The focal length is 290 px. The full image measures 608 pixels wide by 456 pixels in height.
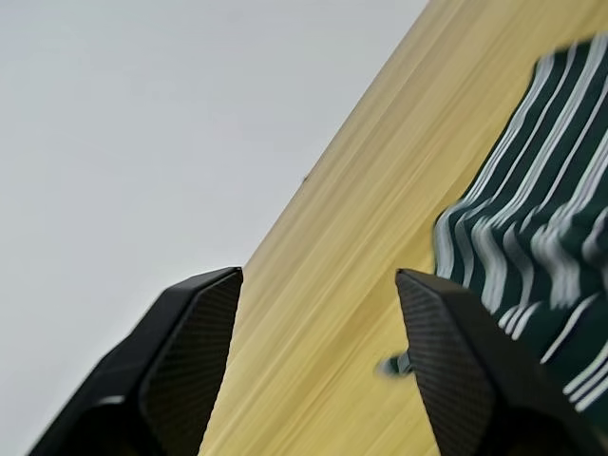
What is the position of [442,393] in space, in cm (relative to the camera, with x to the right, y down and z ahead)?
(3.2, 3.5, 6.9)

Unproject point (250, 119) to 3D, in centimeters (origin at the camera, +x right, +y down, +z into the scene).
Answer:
(-13.9, -30.1, 68.1)

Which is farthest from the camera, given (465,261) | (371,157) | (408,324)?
(371,157)

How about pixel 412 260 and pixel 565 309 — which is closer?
pixel 565 309

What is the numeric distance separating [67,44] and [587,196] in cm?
81.1

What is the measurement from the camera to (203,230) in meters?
0.735

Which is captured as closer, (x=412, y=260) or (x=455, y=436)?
(x=455, y=436)

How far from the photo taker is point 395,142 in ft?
1.467

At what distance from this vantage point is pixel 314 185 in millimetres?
690

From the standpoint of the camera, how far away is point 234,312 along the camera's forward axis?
93 mm

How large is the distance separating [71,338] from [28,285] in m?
0.165

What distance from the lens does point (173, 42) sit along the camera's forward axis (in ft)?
1.940

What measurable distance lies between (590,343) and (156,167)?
745 millimetres

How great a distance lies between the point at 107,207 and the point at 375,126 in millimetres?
611

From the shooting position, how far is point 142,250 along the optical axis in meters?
0.706

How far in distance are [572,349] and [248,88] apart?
715 mm

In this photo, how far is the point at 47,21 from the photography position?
519 millimetres

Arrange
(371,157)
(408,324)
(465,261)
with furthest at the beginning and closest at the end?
(371,157) → (465,261) → (408,324)

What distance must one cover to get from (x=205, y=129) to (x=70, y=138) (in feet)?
0.878

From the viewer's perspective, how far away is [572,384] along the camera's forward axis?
4.85 inches

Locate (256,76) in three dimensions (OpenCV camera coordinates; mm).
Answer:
(-120, -386, 654)

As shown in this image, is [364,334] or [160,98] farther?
[160,98]

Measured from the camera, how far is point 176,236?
71.9 cm
